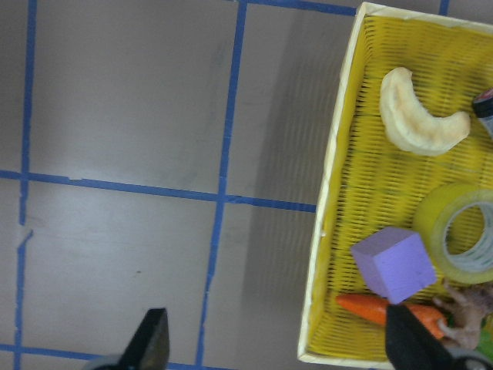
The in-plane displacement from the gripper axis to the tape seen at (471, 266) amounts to 0.253 m right and 0.062 m down.
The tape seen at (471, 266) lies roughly 0.365 m from the fingertips.
